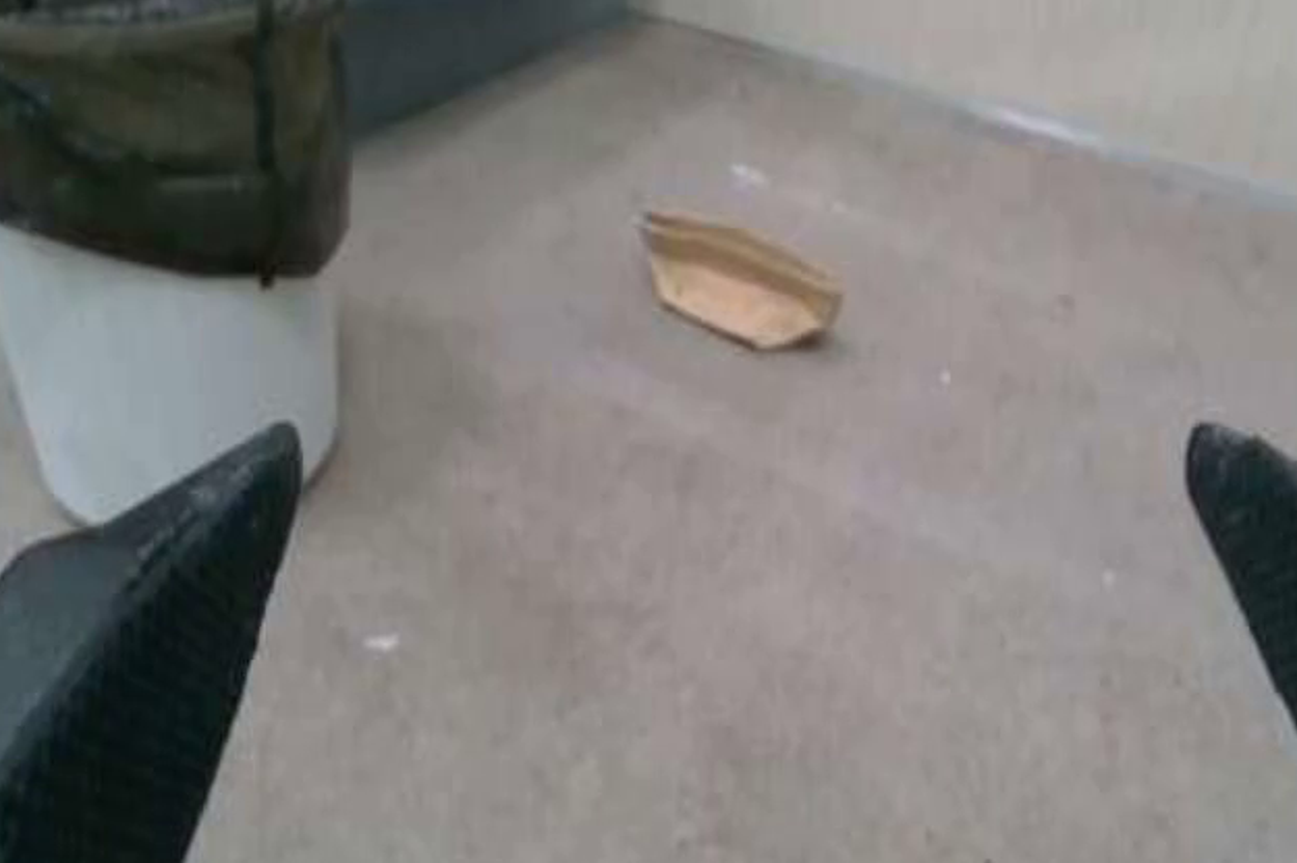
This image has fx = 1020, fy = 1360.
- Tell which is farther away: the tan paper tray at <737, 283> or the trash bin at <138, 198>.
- the tan paper tray
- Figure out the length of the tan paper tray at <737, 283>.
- 7.6 inches
